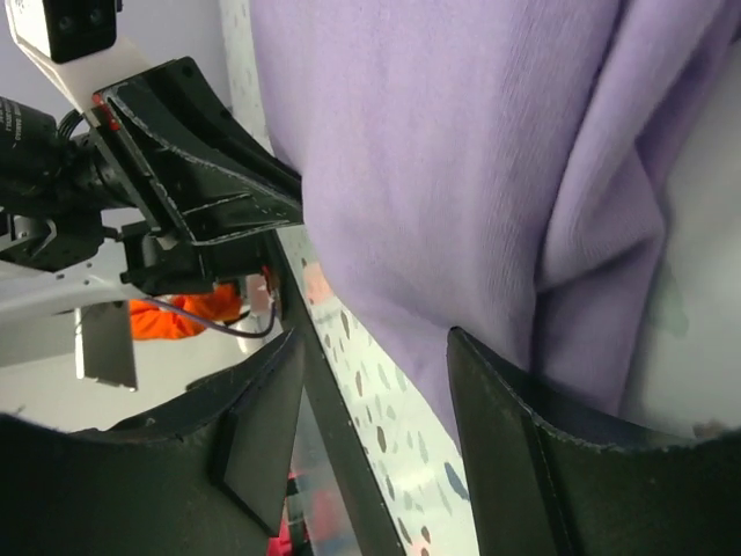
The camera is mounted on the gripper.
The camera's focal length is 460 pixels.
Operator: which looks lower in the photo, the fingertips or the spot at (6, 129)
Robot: the fingertips
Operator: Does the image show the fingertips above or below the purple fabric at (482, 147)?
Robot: below
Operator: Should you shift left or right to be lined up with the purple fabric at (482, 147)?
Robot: right
